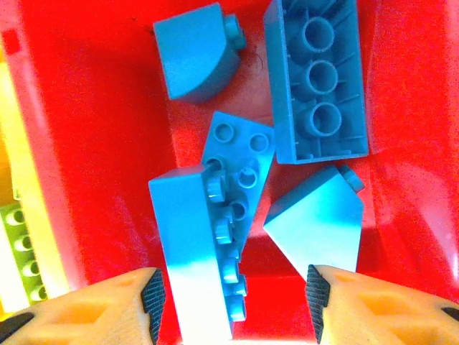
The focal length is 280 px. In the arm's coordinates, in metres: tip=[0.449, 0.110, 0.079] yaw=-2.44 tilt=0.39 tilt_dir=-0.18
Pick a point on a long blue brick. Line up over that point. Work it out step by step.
Long blue brick: pixel (193, 244)
Where the gripper would land: (244, 259)
Error right in the picture ≈ -0.016 m
Error up in the picture ≈ 0.009 m
Picture right, in the arm's axes = (cos(yaw), sin(yaw)) = (cos(-2.44), sin(-2.44)) = (-0.764, -0.645)
Picture up, in the arm's axes = (-sin(yaw), cos(yaw)) = (0.645, -0.764)
Move = error right * picture right + error up * picture up = -0.016 * (-0.764, -0.645) + 0.009 * (0.645, -0.764) = (0.018, 0.003) m
Target = tip + move = (0.449, 0.110) + (0.018, 0.003) = (0.467, 0.113) m
Length of the move = sqrt(0.018^2 + 0.003^2) = 0.018 m
Lined up before the move (within 0.02 m)? 0.018 < 0.02, so yes
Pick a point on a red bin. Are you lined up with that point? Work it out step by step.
Red bin: pixel (86, 144)
Where the gripper would land: (244, 259)
Error right in the picture ≈ -0.052 m
Error up in the picture ≈ 0.045 m
Picture right, in the arm's axes = (cos(yaw), sin(yaw)) = (cos(-2.44), sin(-2.44)) = (-0.764, -0.645)
Picture up, in the arm's axes = (-sin(yaw), cos(yaw)) = (0.645, -0.764)
Move = error right * picture right + error up * picture up = -0.052 * (-0.764, -0.645) + 0.045 * (0.645, -0.764) = (0.069, -0.001) m
Target = tip + move = (0.449, 0.110) + (0.069, -0.001) = (0.518, 0.109) m
Length of the move = sqrt(0.069^2 + (-0.001)^2) = 0.069 m
Lined up (within 0.02 m)? 0.069 >= 0.02, so no
